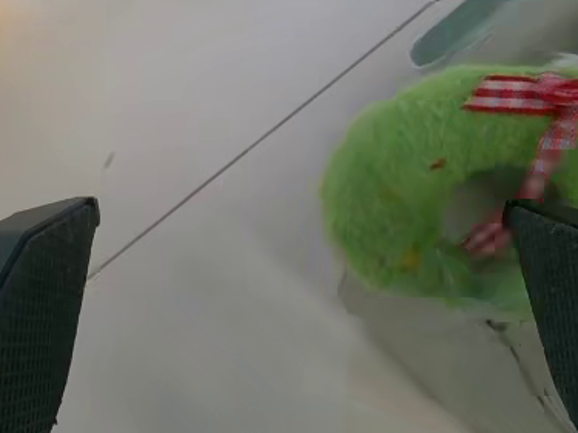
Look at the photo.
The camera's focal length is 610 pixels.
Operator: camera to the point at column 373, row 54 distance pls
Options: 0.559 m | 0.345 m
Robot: 0.345 m
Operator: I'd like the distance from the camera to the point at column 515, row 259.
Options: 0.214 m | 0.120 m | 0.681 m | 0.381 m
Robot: 0.120 m
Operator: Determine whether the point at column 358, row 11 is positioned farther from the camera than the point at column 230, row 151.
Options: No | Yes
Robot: Yes
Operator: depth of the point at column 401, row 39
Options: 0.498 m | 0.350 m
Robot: 0.350 m
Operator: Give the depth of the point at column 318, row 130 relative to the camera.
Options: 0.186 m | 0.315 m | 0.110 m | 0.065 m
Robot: 0.315 m
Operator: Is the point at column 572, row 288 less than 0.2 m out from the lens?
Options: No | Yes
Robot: Yes
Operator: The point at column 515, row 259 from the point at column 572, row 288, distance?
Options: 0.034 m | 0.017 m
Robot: 0.034 m
